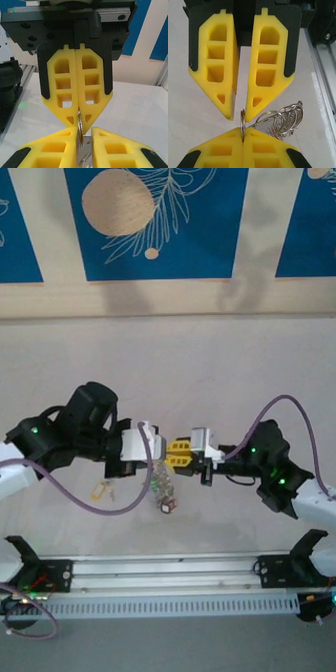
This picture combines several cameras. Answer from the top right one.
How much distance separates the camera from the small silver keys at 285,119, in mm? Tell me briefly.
285 millimetres or so.
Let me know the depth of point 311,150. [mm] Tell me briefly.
About 276 millimetres from the camera.
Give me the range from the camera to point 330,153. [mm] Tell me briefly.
Looks like 270 millimetres.
